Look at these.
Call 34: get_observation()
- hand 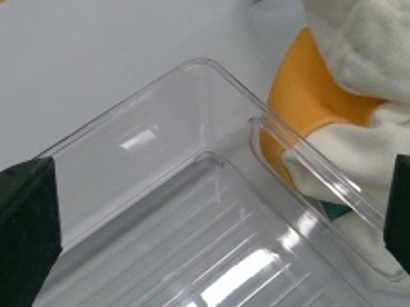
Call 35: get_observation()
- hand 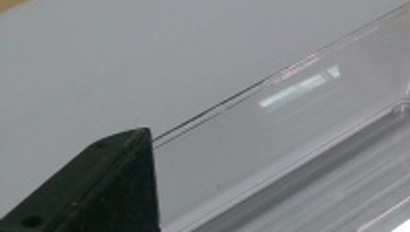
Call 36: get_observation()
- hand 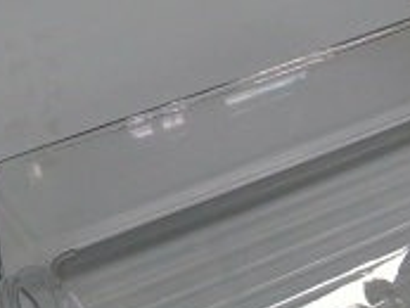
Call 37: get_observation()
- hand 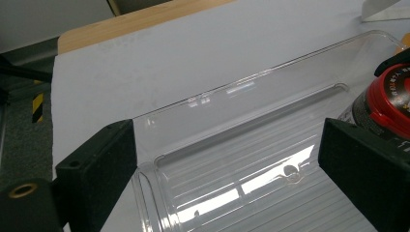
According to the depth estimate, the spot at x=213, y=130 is 9.6 inches from the camera.
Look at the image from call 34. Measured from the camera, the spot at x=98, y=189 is 9.5 inches away.
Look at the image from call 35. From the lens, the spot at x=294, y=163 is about 9.4 inches away.
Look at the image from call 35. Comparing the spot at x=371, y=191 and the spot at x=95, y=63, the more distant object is the spot at x=95, y=63.
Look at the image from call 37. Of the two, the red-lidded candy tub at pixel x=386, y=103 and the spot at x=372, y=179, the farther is the red-lidded candy tub at pixel x=386, y=103.
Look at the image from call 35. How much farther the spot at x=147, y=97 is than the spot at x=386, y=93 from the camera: 1.8 inches.
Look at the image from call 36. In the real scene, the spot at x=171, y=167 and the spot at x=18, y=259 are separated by 3.3 inches, point to point.
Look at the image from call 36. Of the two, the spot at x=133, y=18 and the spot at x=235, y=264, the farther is the spot at x=133, y=18.
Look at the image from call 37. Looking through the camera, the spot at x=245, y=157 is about 8.8 inches away.
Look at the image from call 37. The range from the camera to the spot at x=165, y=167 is 8.9 inches.
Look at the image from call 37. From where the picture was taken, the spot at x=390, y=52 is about 8.1 inches away.
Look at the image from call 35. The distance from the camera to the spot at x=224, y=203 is 9.4 inches.
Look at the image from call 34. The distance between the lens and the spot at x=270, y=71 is 11.2 inches.
